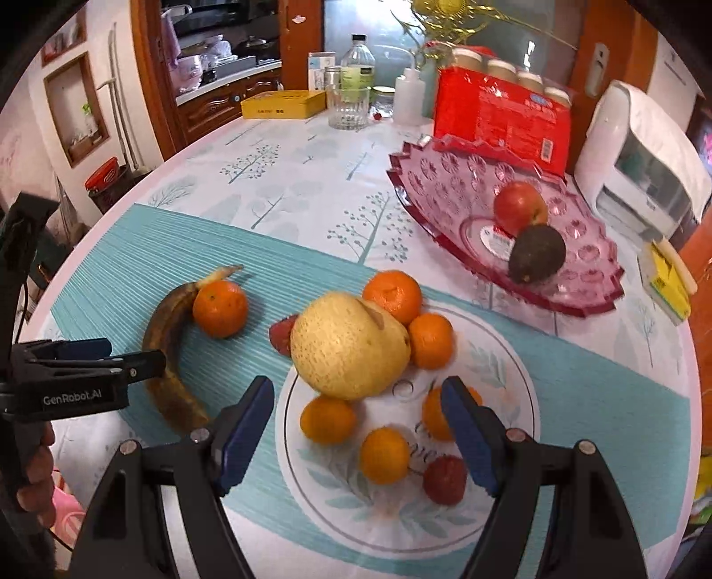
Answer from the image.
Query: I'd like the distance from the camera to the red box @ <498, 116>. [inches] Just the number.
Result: 13.0
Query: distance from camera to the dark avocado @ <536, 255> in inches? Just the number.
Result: 8.2
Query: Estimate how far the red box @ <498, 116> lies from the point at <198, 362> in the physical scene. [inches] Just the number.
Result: 21.2
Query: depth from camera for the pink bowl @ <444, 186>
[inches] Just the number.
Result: 11.3
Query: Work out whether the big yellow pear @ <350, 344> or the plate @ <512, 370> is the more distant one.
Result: plate
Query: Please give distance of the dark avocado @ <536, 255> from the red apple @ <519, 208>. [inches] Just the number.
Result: 2.8
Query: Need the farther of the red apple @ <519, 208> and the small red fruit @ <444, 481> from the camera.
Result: red apple
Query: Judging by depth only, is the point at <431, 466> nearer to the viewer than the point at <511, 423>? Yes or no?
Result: Yes.
